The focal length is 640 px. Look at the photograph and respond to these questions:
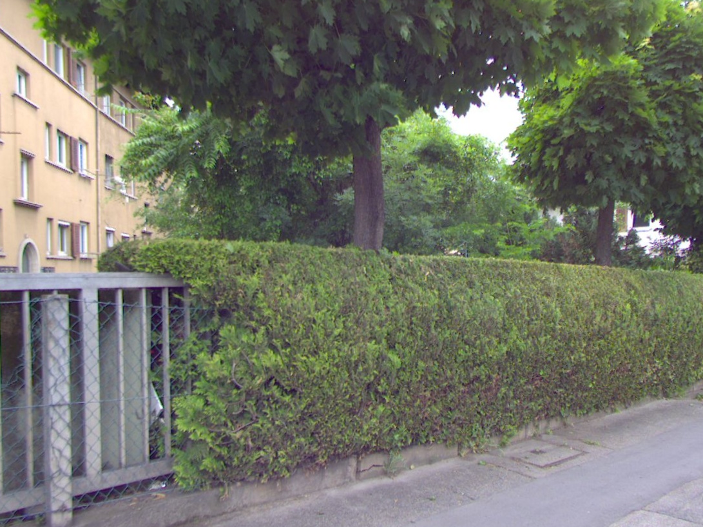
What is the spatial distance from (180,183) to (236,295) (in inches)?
328

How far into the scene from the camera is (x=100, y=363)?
11.2 feet

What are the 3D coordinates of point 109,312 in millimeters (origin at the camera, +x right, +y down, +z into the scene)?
(-1326, 259, 3442)

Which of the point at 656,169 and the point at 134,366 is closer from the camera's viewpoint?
the point at 134,366

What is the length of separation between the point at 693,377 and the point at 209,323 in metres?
7.73

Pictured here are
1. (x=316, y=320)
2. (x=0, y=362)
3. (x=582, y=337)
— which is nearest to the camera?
(x=0, y=362)

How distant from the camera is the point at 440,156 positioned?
12968 millimetres

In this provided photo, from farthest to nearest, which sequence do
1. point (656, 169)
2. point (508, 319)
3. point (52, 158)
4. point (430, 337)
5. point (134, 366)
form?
point (52, 158) → point (656, 169) → point (508, 319) → point (430, 337) → point (134, 366)

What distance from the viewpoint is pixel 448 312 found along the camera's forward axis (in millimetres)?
4929

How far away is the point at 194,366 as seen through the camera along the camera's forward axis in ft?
11.9

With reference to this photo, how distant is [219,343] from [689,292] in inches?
277

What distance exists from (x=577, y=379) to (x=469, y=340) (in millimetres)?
1912

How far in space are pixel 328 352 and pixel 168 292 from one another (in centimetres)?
107

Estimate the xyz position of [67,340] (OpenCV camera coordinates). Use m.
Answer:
(-1.49, 0.39, 3.28)

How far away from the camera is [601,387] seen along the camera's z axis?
272 inches

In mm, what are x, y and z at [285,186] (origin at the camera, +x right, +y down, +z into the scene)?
(-1375, -1529, 13301)

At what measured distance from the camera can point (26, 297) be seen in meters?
3.07

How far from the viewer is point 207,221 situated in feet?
42.5

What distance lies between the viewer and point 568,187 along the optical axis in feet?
25.8

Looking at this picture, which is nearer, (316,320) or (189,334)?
(189,334)

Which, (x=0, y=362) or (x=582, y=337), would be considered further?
(x=582, y=337)

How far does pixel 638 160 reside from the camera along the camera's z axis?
7.34m

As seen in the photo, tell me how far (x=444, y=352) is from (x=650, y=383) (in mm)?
4256
